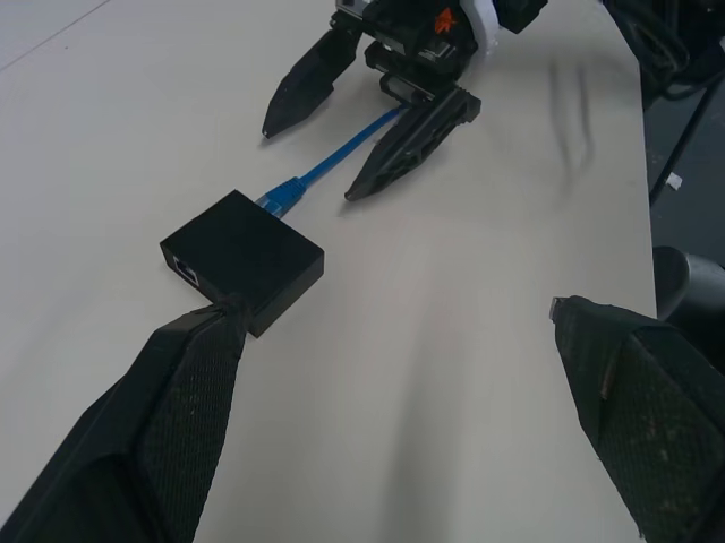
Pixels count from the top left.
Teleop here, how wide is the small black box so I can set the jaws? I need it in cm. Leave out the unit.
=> 5.7
